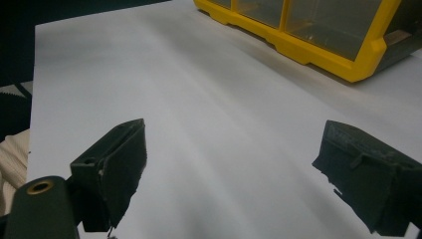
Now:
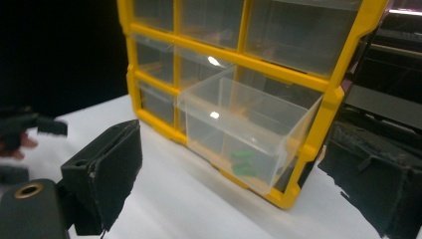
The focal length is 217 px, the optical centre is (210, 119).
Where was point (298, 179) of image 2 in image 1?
[384, 27]
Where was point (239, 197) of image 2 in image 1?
[294, 71]
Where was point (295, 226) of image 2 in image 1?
[366, 103]
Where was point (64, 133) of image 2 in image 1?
out of view
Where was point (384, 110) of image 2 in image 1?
out of view
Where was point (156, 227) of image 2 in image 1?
[192, 80]
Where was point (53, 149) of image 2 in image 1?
[118, 27]
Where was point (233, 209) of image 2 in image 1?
[283, 79]
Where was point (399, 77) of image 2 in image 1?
out of view
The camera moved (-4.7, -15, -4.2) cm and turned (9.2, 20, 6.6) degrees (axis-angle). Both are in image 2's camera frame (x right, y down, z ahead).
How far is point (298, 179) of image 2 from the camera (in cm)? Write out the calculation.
Same point in image 1: (384, 27)
Lens distortion: small
Without the rotation = (384, 27) rotated by (-9.2, -20, -6.6) degrees = (272, 66)
Shift in y = 66 - 179 = -113 px
Pixels from centre = 66 - 119 = -53 px
Depth = (focal length · move down - pixels from centre · move ahead) / shift = (217 · (-15) - (-53) · (-4.2)) / (-113) = (-3255 - 222.6) / (-113) = -3477.6 / (-113) = 30.8 cm
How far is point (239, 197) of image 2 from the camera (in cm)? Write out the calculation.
Same point in image 1: (294, 71)
Lens distortion: small
Without the rotation = (294, 71) rotated by (-9.2, -20, -6.6) degrees = (210, 104)
Shift in y = 104 - 197 = -93 px
Pixels from centre = 104 - 119 = -15 px
Depth = (focal length · move down - pixels from centre · move ahead) / shift = (217 · (-15) - (-15) · (-4.2)) / (-93) = (-3255 - 63) / (-93) = -3318 / (-93) = 35.7 cm
